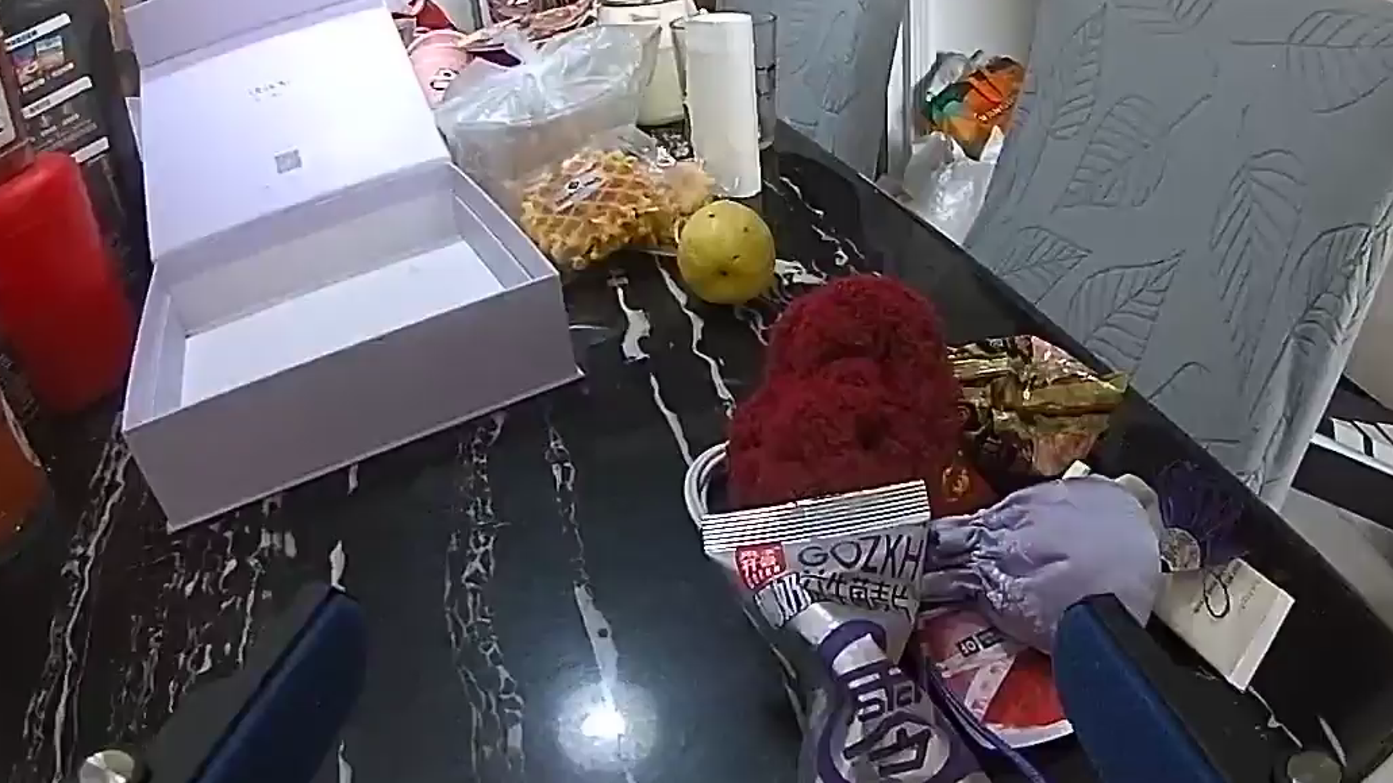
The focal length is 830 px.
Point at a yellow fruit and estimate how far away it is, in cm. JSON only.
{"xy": [726, 246], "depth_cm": 42.7}
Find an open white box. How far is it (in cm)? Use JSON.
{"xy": [339, 304], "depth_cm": 50.0}
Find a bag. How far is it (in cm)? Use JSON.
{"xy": [584, 209], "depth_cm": 49.1}
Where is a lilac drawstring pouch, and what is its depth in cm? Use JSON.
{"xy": [1043, 552], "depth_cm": 23.1}
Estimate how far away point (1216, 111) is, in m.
0.530
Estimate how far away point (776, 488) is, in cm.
24.7
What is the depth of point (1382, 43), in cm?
38.2
